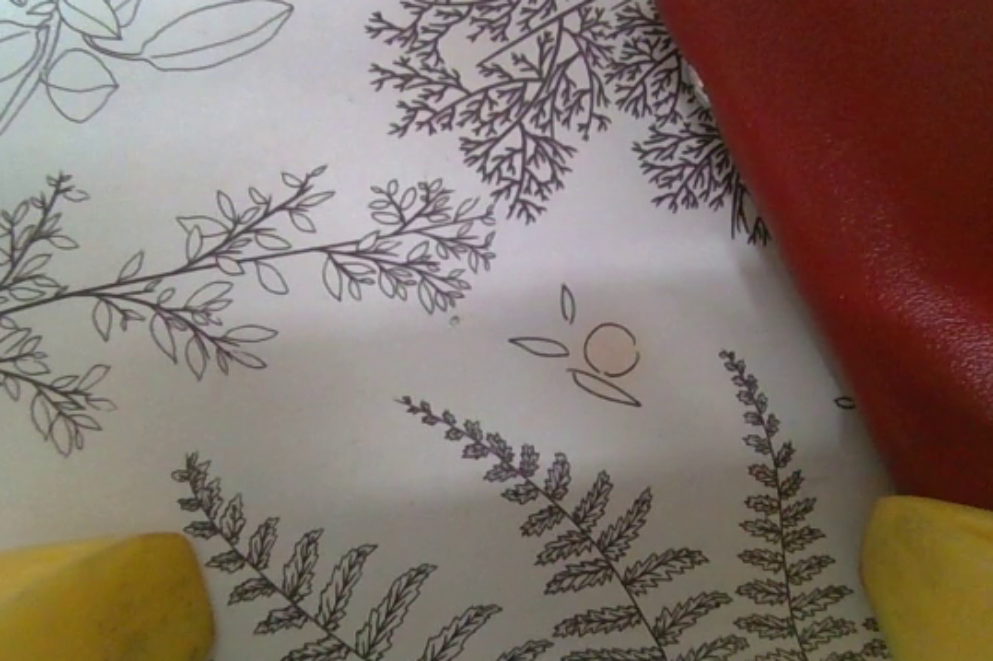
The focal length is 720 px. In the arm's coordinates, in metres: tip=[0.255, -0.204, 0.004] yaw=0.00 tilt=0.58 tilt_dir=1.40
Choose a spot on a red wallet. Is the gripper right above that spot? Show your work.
Red wallet: pixel (881, 21)
Going straight down, the gripper lands at: (523, 532)
Gap right in the picture: about 0.044 m
Gap up in the picture: about 0.064 m
Picture right, in the arm's axes = (cos(yaw), sin(yaw)) = (cos(0.00), sin(0.00)) = (1.000, 0.000)
Picture up, in the arm's axes = (-sin(yaw), cos(yaw)) = (0.000, 1.000)
Move = gap right * picture right + gap up * picture up = 0.044 * (1.000, 0.000) + 0.064 * (0.000, 1.000) = (0.044, 0.064) m
Goal = tip + move = (0.255, -0.204) + (0.044, 0.064) = (0.299, -0.140) m
Distance to move = sqrt(0.044^2 + 0.064^2) = 0.078 m
Lined up (within 0.02 m)? 0.078 >= 0.02, so no
